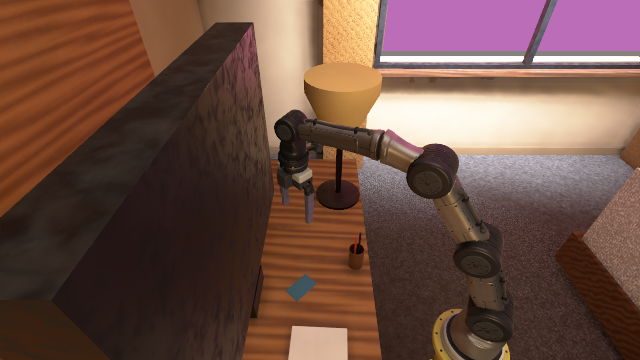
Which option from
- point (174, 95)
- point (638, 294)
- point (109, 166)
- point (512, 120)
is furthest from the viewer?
point (512, 120)

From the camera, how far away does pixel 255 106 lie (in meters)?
0.873

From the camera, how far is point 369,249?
2.090m

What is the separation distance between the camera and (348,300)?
998 millimetres

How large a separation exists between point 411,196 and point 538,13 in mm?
1636

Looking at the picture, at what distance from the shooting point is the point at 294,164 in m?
0.676

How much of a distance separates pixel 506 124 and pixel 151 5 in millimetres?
2773

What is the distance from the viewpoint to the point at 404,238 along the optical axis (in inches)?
85.11

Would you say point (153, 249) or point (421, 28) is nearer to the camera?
point (153, 249)

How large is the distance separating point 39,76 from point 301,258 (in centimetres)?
88.5

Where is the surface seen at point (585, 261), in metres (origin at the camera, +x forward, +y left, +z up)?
(1.743, -1.461, -0.448)

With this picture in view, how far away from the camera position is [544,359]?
61.41 inches

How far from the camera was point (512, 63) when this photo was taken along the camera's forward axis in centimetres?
237.7

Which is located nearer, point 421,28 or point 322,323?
point 322,323

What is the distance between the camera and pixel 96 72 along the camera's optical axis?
0.958 metres

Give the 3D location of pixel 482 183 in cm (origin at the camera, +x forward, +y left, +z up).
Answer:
(261.3, -134.1, -2.9)

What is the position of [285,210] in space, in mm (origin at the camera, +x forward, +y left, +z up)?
(1313, 143, -126)

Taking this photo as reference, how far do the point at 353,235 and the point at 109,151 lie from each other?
950 mm

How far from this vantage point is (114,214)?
0.945ft

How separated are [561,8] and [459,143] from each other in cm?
119.4

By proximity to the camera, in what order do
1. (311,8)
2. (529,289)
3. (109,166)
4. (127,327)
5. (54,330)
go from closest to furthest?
1. (54,330)
2. (127,327)
3. (109,166)
4. (529,289)
5. (311,8)

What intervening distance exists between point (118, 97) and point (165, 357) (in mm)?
969

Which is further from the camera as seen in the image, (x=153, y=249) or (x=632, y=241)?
(x=632, y=241)
